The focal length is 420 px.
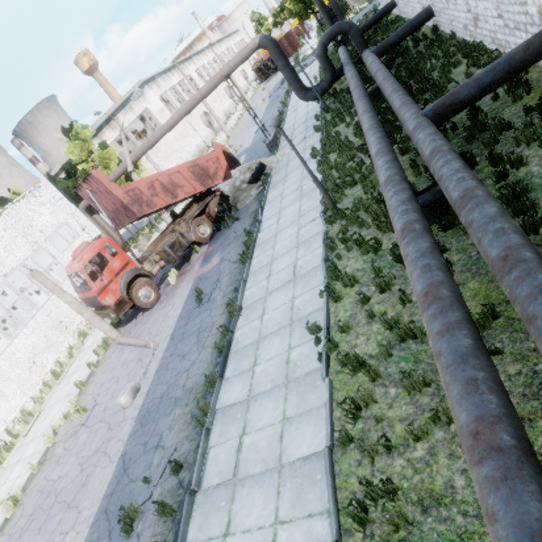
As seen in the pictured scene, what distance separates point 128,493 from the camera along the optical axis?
895 cm

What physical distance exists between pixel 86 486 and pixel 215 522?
18.4ft

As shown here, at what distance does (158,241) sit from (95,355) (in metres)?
6.29

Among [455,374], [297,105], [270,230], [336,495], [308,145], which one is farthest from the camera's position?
[297,105]

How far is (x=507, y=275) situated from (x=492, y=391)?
5.75 ft

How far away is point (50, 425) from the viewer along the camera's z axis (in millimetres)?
14596

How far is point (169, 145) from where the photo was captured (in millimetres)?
49808

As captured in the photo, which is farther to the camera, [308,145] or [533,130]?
[308,145]

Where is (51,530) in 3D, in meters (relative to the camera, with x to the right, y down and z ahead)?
(-5.69, 6.73, 9.77)

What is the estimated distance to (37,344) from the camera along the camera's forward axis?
70.4ft

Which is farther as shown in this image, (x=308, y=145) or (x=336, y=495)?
(x=308, y=145)

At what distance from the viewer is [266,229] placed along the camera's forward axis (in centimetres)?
1684

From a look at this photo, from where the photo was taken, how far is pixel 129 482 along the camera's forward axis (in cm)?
933

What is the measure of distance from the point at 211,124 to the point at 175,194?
131ft

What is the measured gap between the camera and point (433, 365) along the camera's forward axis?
675 cm

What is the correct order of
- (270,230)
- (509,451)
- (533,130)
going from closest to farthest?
(509,451) < (533,130) < (270,230)

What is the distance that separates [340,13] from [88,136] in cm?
2551

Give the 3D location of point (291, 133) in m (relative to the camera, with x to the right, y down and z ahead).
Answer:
(1.11, -8.37, 27.56)

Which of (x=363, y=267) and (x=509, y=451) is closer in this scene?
(x=509, y=451)

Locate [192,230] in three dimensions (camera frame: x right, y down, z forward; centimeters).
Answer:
(-385, -185, 2037)

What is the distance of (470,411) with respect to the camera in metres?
4.31

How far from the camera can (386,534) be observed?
16.0 feet

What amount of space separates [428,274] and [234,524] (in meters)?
5.04
